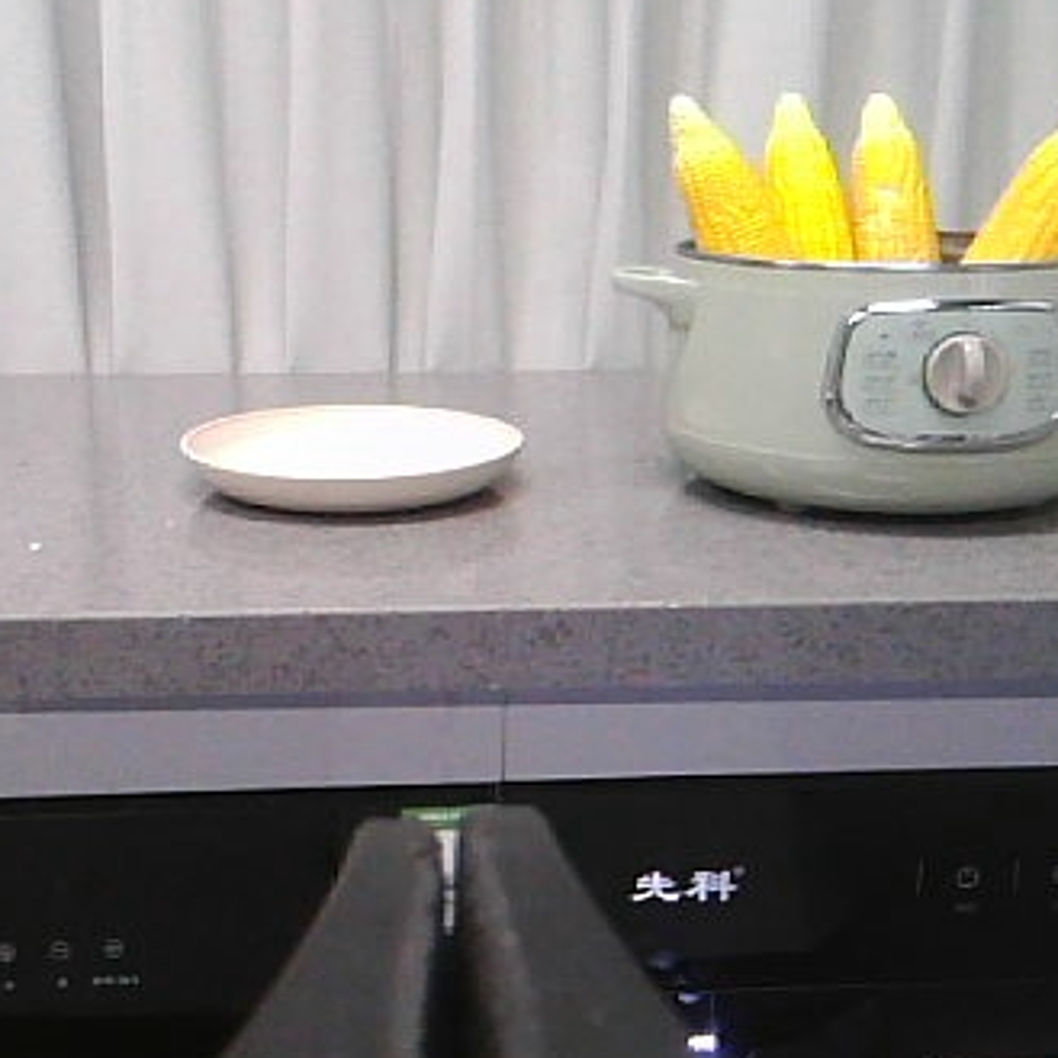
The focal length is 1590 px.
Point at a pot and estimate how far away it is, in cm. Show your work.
Position in the image: (876, 387)
Edges: (892, 265), (892, 512)
Apparent size = 512 − 265 = 247 px
Physical size ≈ 12.3 cm
Distance = focal length × physical size ÷ apparent size = 1590 × 12.3 ÷ 247 = 79.2 cm
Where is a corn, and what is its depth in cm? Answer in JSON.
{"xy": [1033, 226], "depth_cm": 86.9}
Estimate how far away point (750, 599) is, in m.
0.709
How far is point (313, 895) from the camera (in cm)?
72.3
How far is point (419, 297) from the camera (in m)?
1.288
